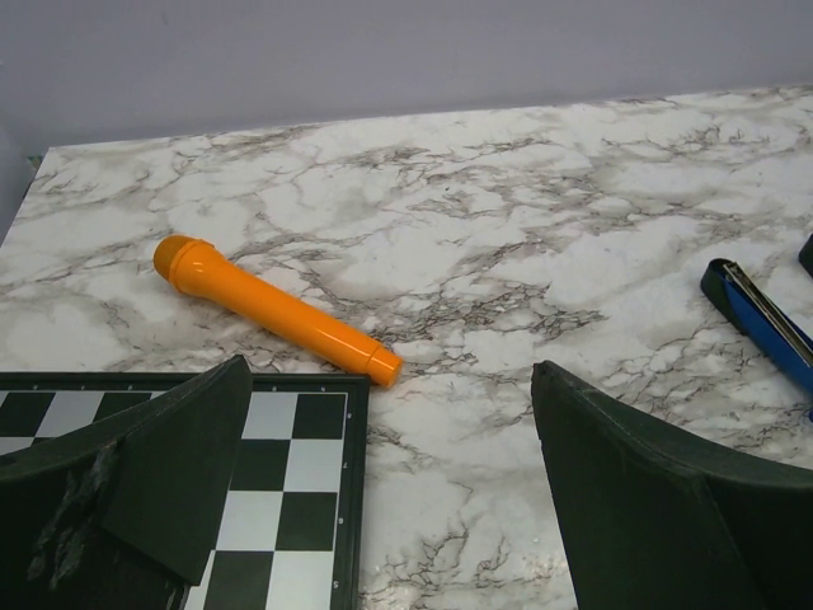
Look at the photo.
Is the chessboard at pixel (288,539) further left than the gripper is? Yes
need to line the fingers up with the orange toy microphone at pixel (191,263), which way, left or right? Left
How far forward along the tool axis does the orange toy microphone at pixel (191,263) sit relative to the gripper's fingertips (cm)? About 20.9 cm
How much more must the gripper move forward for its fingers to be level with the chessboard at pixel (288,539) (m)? About 0.005 m
